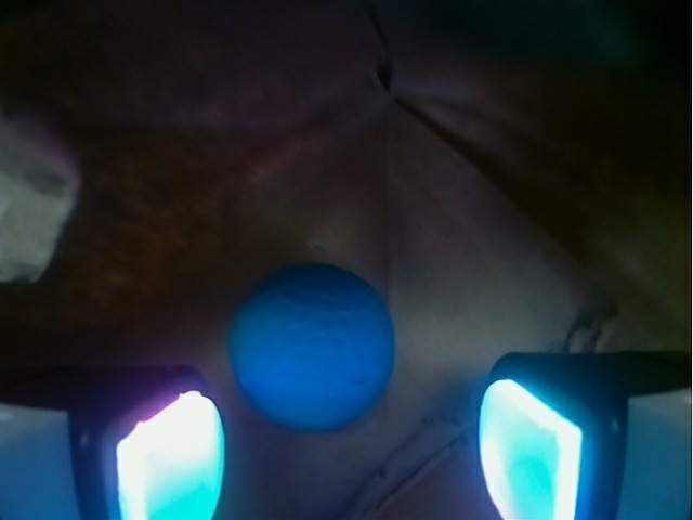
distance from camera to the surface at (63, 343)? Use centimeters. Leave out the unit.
11.1
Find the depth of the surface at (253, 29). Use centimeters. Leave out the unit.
7.2
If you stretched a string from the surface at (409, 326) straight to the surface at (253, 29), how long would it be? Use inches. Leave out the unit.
3.3
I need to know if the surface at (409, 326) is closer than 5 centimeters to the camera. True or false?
False
